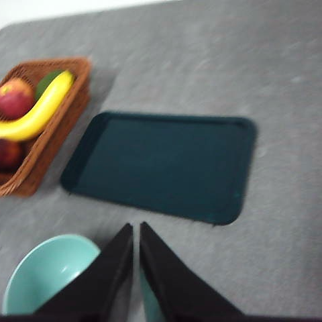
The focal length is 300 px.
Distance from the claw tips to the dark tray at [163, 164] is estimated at 30.8 centimetres.
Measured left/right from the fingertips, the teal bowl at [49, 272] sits 10.4 centimetres left.
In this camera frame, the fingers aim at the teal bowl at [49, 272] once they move down.
